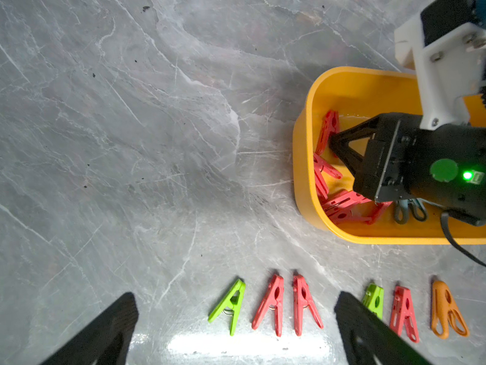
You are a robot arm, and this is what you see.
how far from the dark grey clothespin at (405, 212) are the gripper tips right now
Give it in inches. Leave out the unit.
Answer:
10
How far must the jaws travel forward to reach the level of the small green lamp at (467, 174)? Give it in inches. Leave out the unit.
Answer:
2
Find the left/right offset of the small green lamp at (467, 174) relative to the tips of the gripper. Give it in inches.
Answer:
5 to the right
